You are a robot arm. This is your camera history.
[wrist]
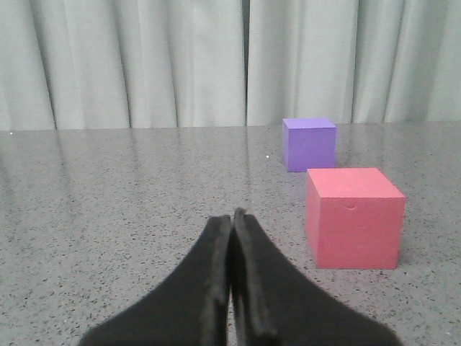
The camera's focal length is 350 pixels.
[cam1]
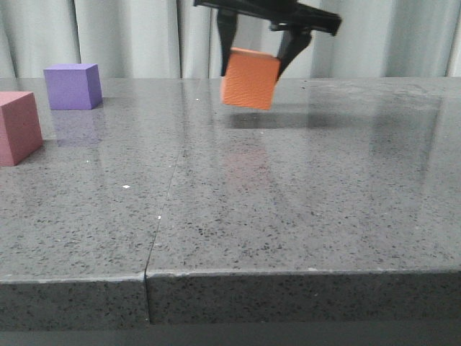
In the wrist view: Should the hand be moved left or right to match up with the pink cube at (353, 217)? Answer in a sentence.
To line up with the pink cube at (353, 217), the gripper must shift right.
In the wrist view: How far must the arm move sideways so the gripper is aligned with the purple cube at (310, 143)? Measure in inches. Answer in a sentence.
Compared with the fingertips, the purple cube at (310, 143) sits off to the side by 4.2 inches to the right.
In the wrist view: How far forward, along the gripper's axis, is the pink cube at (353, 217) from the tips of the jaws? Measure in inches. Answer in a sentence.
Looking down the gripper's axis, the fingertips are behind the pink cube at (353, 217) by 5.1 inches.
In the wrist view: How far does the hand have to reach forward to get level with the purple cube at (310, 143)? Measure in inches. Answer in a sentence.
The approach depth from the fingertips to the purple cube at (310, 143) is about 13.1 inches.
